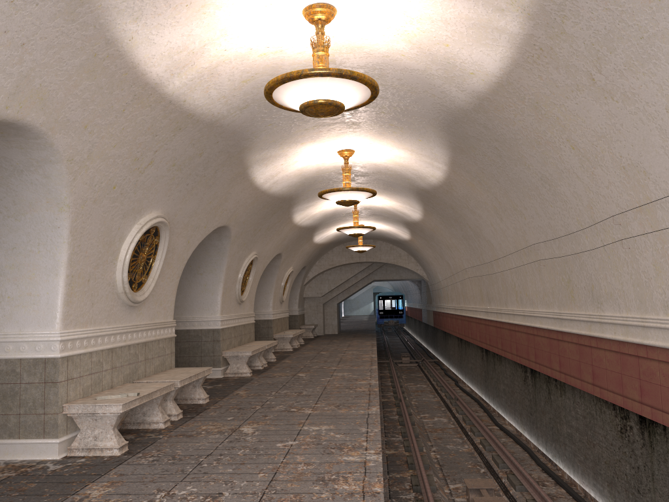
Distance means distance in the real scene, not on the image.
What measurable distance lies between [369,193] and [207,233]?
2.77 meters

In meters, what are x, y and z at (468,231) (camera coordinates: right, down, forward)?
(2.73, -0.41, 11.85)

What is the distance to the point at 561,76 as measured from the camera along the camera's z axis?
188 inches

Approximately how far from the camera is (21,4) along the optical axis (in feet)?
11.9

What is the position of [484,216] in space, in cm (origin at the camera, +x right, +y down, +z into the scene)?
(259, -59, 1000)

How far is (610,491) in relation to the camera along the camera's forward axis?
21.4 feet

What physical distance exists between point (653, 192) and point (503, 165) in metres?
2.89

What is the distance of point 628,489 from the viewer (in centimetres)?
604

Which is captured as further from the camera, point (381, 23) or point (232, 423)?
point (232, 423)

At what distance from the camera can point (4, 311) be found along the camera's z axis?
578 cm

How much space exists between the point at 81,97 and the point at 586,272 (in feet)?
18.0

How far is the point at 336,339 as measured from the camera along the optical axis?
22428 mm

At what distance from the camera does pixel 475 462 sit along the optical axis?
915 centimetres

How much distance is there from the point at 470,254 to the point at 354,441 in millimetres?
7795

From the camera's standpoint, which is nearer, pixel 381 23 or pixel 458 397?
pixel 381 23

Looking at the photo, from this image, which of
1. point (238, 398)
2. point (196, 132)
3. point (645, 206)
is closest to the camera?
point (645, 206)

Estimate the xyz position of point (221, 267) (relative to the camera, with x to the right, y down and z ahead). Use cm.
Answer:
(-226, 33, 1157)

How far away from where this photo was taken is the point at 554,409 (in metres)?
8.48

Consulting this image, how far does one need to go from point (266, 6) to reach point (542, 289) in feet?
18.6

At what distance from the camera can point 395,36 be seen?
18.1ft

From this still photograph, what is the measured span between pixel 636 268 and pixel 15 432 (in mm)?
6126

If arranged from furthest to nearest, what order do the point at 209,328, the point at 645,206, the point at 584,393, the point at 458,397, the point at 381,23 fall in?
the point at 458,397 > the point at 209,328 > the point at 584,393 > the point at 381,23 > the point at 645,206
